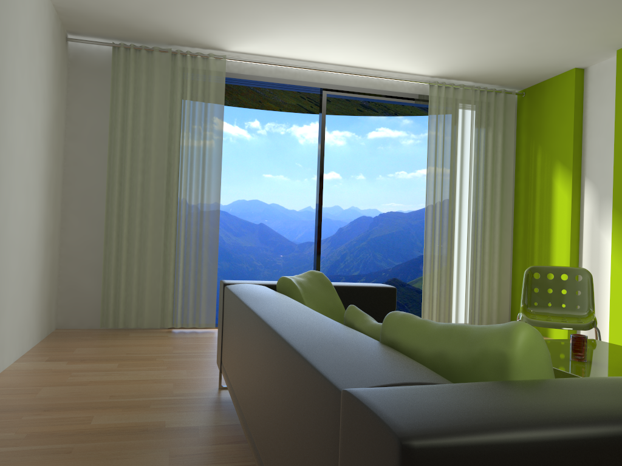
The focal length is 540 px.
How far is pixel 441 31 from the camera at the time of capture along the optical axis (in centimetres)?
442

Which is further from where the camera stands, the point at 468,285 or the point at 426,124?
the point at 426,124

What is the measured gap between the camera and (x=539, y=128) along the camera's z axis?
5.65m

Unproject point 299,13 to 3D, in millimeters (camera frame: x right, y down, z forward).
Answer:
(-92, -1705, 4172)

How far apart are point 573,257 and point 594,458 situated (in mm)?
4921

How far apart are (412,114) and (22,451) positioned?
10652 mm

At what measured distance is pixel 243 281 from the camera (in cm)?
300

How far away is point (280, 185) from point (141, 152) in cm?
683

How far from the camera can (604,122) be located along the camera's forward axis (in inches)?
194

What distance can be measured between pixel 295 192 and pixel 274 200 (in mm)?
490

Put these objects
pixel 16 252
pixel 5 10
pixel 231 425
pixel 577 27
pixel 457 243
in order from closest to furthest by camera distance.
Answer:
1. pixel 231 425
2. pixel 5 10
3. pixel 16 252
4. pixel 577 27
5. pixel 457 243

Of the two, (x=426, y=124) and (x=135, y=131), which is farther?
(x=426, y=124)

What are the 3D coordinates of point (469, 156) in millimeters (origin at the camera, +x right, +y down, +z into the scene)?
(1681, -816, 5723)

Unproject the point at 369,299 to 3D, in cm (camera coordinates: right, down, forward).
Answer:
(33, 38, 310)

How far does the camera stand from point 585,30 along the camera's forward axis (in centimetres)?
429

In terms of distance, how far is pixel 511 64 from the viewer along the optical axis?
514cm

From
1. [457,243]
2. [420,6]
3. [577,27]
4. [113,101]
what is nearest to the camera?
[420,6]

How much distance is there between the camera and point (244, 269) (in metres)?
11.5

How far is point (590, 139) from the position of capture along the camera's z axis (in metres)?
5.09

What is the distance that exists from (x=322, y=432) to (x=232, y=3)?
3.75 metres

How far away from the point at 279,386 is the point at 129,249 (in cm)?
385

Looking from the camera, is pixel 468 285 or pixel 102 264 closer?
pixel 102 264

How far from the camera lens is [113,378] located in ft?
10.6
